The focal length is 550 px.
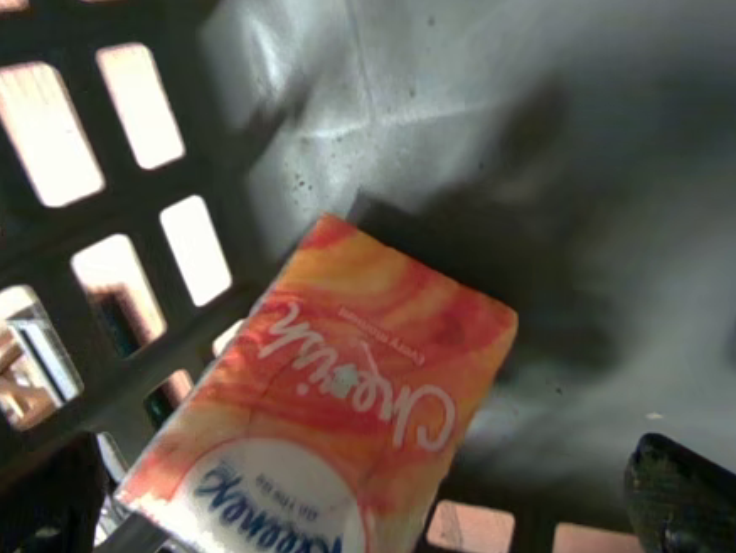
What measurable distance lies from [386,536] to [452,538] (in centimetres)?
4.4

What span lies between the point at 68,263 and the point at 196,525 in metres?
0.056

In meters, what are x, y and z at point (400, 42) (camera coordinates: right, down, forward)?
(0.007, -0.049, 0.114)

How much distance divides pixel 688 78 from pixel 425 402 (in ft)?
0.251

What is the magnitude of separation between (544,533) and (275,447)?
73mm

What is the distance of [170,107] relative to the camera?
4.95 inches

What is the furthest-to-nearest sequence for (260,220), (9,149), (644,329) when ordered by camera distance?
1. (260,220)
2. (644,329)
3. (9,149)

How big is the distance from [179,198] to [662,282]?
0.357ft

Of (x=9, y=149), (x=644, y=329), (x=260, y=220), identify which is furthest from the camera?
(x=260, y=220)

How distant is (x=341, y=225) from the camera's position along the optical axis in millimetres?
128

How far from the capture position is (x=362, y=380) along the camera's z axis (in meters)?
0.109

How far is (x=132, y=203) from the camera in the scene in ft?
0.390

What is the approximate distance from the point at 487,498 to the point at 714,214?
0.087m

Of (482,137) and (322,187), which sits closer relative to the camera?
(482,137)

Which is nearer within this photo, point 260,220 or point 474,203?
point 474,203

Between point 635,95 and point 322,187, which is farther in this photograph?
point 322,187

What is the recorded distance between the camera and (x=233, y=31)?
12.6cm

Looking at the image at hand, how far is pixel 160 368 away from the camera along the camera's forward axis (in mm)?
126

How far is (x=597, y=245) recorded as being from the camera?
11.7cm

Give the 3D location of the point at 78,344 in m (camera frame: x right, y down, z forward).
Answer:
(-0.059, 0.014, 0.110)

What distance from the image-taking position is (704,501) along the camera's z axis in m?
0.076

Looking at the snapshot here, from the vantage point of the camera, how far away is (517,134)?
0.113 m

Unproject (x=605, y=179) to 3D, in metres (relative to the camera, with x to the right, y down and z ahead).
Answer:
(0.048, -0.019, 0.110)
